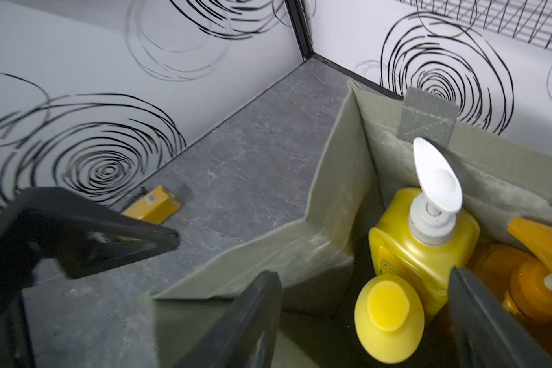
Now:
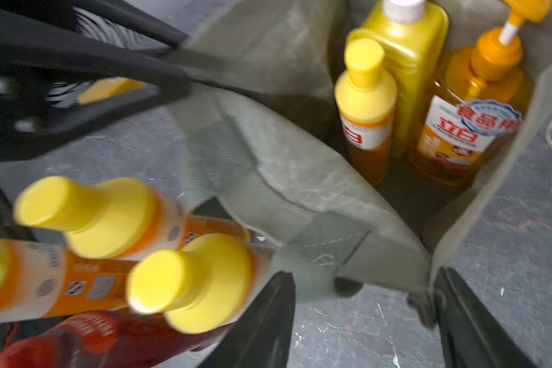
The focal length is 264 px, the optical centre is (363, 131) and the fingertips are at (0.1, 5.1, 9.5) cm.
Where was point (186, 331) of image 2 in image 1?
out of view
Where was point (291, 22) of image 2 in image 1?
[312, 241]
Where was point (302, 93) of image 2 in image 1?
[319, 273]
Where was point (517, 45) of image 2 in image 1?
out of view
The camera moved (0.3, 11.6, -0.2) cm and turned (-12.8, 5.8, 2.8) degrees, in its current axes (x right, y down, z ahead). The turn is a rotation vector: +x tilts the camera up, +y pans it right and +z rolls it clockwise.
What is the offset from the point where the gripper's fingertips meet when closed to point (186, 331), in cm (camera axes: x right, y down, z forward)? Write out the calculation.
In image 1: out of view, so can't triangulate
Depth by eye ≈ 16.0 cm
Right of the camera ≈ -10.7 cm
Down from the camera ≈ 11.3 cm
From the fingertips = (right, down, depth) - fingertips = (-10.7, 11.3, 16.0) - (0.1, 5.1, 9.5) = (-10.8, 6.2, 6.5) cm
Between the fingers? no
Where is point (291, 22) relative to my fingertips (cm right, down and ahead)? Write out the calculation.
In image 1: (312, 241)
Lens distortion: small, but non-square pixels can throw off triangulation
Depth by eye ≈ 20.9 cm
Right of the camera ≈ -5.7 cm
Down from the camera ≈ -8.0 cm
From the fingertips = (right, down, depth) - fingertips = (-5.7, -8.0, 20.9) - (0.1, 5.1, 9.5) = (-5.8, -13.1, 11.4) cm
Between the fingers? no
